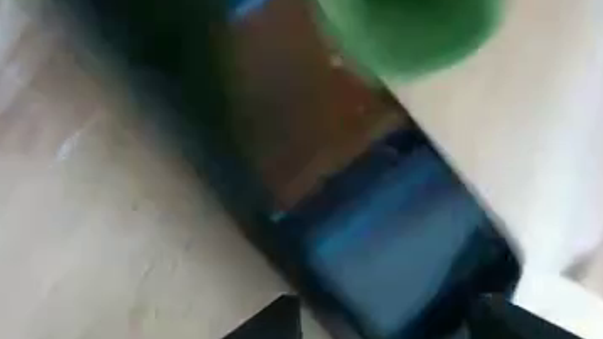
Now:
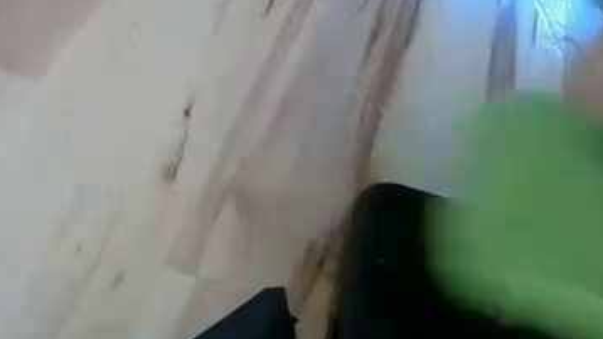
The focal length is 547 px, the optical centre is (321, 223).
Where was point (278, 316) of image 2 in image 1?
on the gripper
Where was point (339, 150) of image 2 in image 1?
out of view
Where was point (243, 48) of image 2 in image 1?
out of view
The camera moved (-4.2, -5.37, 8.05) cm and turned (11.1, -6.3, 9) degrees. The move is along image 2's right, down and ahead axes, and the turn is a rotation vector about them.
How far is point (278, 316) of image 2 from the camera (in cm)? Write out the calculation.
Same point in image 1: it moves with the camera, so can't triangulate
Depth ≈ 8.8 cm
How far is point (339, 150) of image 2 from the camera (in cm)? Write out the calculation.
Same point in image 1: out of view, so can't triangulate
Depth ≈ 11.4 cm
